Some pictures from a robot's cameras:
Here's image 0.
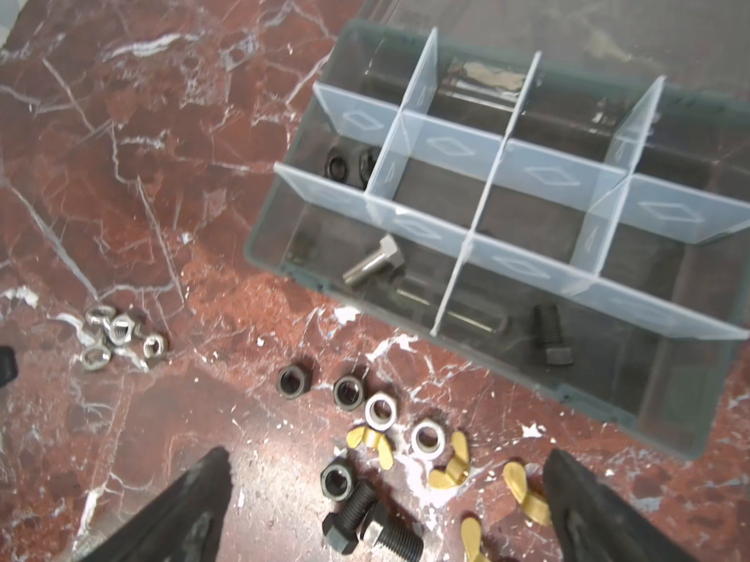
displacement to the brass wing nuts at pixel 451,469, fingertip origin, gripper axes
right 2 inches, down 5 inches, forward 3 inches
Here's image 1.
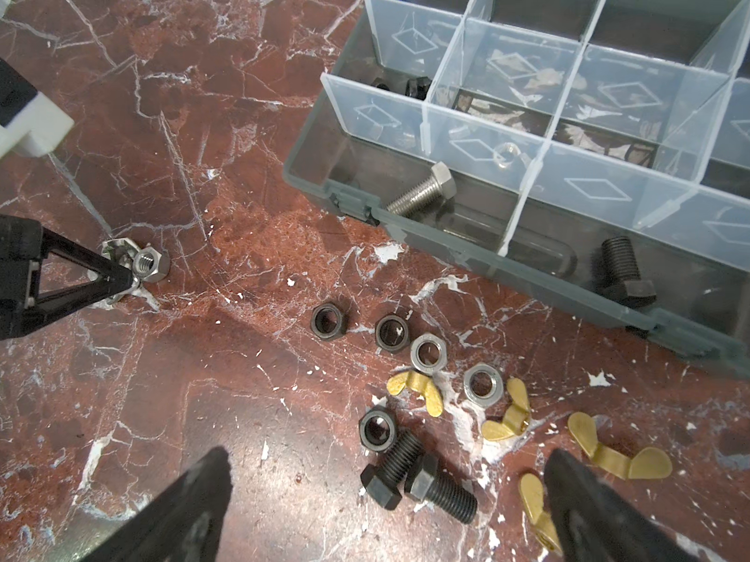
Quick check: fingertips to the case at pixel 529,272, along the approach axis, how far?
4 inches
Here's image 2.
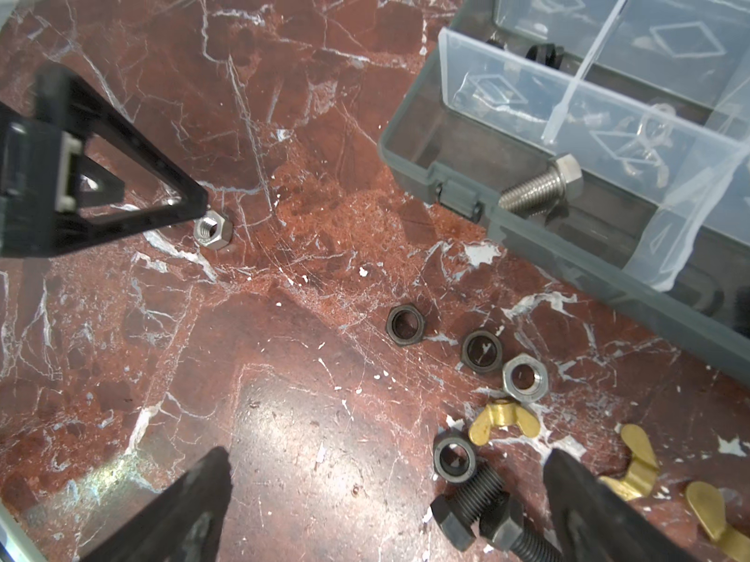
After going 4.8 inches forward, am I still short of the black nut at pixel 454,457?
no
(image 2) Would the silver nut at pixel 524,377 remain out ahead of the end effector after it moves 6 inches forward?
no
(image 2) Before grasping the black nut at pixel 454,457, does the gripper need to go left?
no
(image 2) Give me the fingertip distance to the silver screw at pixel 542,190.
6 inches
